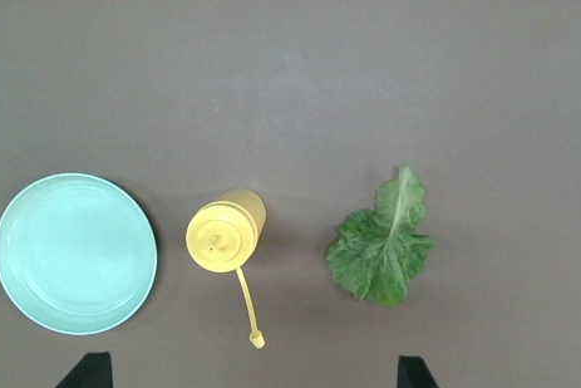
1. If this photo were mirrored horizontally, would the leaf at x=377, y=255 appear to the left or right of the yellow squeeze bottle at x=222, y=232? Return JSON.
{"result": "left"}
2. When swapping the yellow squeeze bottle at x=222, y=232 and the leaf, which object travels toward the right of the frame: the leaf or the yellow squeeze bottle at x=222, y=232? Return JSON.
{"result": "the yellow squeeze bottle"}
